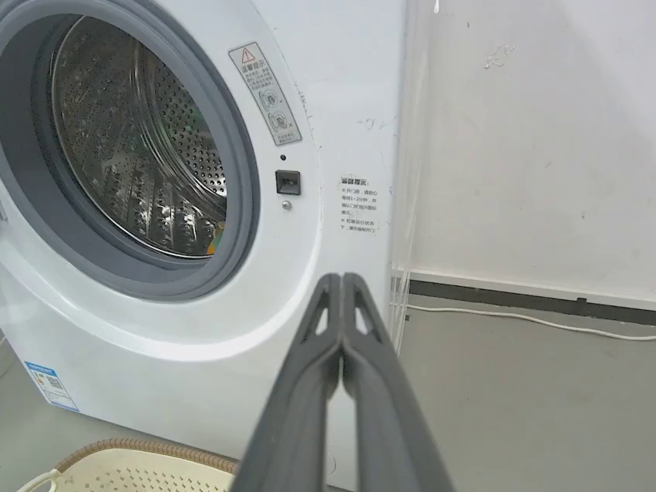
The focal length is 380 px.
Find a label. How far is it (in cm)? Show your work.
Pixel: (360, 197)
Edges: (359, 178), (359, 232)
Size in pixels = 232 - 178 = 54 px
Physical size: about 4.6 cm
Distance = focal length * physical size / size in pixels = 380 * 4.6 / 54 = 32.4 cm
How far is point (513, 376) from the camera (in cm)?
74.6
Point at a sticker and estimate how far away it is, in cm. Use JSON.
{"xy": [250, 62], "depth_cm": 30.1}
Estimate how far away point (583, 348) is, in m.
0.80
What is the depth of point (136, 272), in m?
0.50
